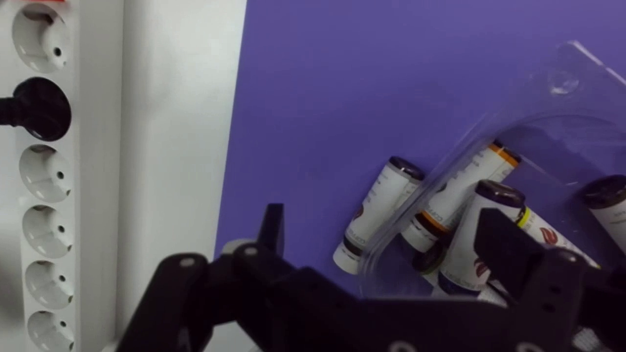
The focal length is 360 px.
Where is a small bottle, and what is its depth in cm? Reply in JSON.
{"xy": [401, 176], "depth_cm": 20.8}
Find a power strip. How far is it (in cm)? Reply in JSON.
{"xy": [59, 34], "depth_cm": 23.0}
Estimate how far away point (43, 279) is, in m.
0.270
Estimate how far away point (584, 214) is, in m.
0.216
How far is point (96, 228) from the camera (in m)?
0.258
